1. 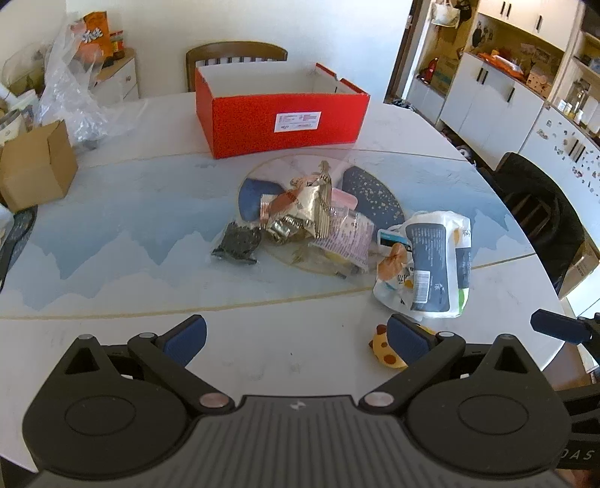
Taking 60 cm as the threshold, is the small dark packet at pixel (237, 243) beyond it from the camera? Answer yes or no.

no

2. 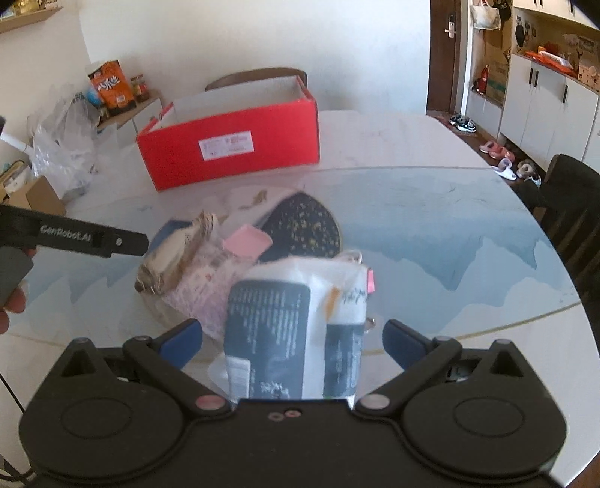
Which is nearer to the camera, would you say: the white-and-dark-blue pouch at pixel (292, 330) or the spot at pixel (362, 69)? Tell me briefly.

It's the white-and-dark-blue pouch at pixel (292, 330).

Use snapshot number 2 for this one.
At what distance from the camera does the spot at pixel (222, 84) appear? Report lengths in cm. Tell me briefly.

About 103 cm from the camera.

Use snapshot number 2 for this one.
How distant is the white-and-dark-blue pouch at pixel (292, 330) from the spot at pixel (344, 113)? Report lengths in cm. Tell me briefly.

About 58 cm, straight-line.

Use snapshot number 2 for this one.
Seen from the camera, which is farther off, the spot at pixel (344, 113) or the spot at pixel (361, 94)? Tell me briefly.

It's the spot at pixel (361, 94).

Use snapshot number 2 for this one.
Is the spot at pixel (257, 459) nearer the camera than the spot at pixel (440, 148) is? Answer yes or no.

yes

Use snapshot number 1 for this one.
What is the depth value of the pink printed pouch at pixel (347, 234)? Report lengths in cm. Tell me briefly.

Close to 30 cm.

